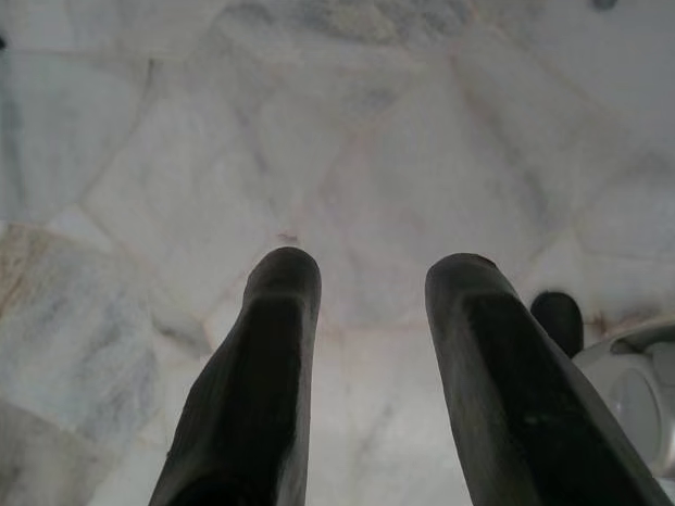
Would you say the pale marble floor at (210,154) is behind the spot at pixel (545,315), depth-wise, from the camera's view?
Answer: yep
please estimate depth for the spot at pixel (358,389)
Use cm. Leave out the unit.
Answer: 64.3
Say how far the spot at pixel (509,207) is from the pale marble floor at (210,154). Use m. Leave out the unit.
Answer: 0.451
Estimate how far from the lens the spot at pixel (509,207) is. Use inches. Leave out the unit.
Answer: 23.9
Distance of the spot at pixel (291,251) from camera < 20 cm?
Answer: yep
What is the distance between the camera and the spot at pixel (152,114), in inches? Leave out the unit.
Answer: 28.3
